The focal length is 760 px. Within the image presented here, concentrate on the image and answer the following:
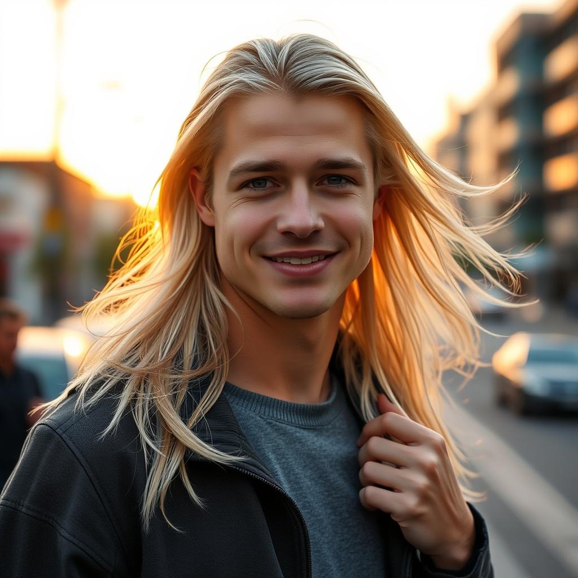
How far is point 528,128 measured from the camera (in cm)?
6194

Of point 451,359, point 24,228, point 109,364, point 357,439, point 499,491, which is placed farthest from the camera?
point 24,228

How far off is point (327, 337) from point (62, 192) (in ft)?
60.0

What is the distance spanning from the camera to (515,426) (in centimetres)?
1314

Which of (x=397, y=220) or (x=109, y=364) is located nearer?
(x=109, y=364)

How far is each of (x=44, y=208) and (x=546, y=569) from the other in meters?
34.0

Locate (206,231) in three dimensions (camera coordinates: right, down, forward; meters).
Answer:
(-0.24, -0.17, 2.21)

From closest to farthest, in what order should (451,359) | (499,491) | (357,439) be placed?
(357,439), (451,359), (499,491)

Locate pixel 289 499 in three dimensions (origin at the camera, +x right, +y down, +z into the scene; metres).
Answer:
(0.00, 0.49, 1.77)

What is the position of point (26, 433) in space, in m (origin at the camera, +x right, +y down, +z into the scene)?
(-1.74, 0.96, 5.02)

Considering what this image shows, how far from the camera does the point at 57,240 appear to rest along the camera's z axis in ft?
66.9

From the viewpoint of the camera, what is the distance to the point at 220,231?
2.00 metres

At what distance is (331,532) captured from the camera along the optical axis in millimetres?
1987

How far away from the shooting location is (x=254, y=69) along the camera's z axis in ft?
6.51

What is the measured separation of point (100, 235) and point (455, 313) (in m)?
53.6

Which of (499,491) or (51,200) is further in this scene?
(51,200)

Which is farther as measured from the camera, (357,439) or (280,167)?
(357,439)

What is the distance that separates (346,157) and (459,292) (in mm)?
848

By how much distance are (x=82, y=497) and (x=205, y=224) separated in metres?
0.90

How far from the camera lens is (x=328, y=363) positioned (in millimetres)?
2391

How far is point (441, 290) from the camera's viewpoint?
2.56m

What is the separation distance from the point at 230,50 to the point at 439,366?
4.55ft

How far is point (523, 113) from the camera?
61938mm
